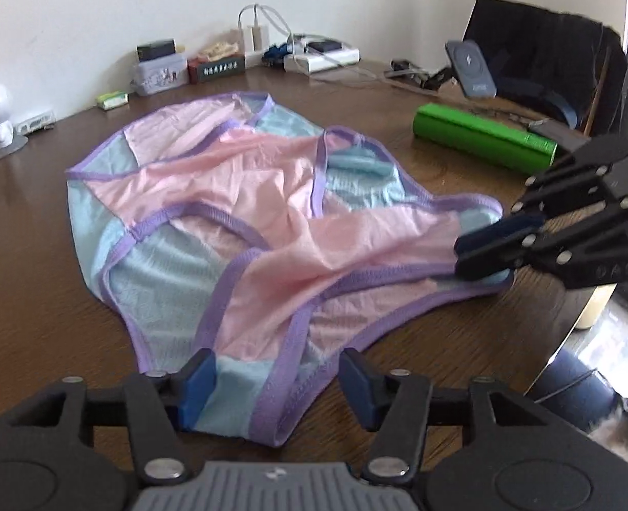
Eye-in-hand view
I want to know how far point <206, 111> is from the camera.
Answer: 48.4 centimetres
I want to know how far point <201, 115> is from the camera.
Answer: 47.6 centimetres
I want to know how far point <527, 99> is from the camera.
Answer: 69.2 centimetres
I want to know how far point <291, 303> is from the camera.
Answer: 20.2 centimetres
